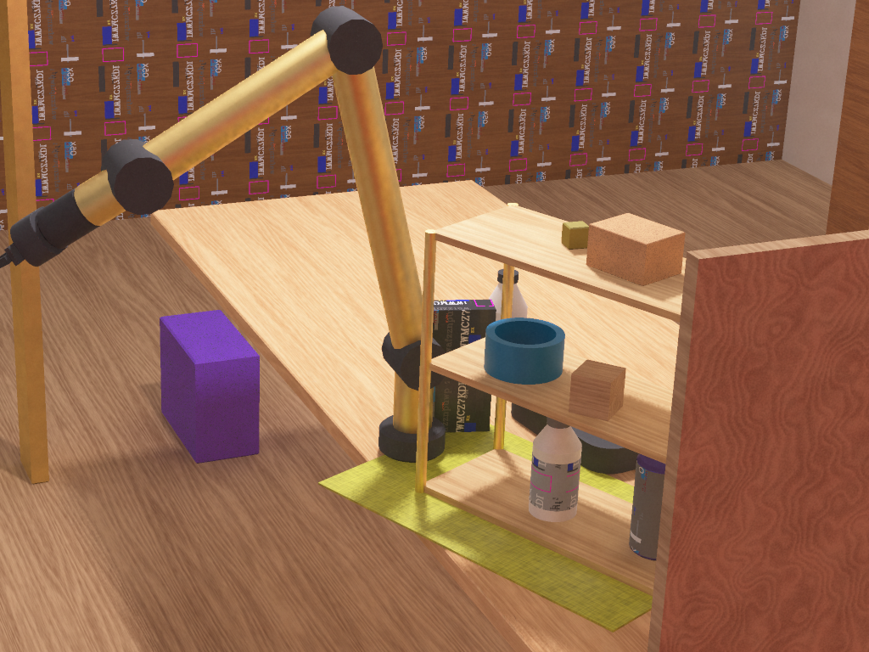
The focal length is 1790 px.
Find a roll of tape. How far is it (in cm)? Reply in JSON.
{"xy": [524, 351], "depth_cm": 215.1}
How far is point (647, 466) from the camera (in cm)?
208.8
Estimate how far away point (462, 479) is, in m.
2.30
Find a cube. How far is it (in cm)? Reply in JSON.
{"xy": [597, 390], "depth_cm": 207.2}
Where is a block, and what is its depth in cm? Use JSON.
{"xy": [574, 235], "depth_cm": 210.8}
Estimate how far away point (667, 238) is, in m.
2.02
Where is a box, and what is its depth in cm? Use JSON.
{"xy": [635, 249], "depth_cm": 200.5}
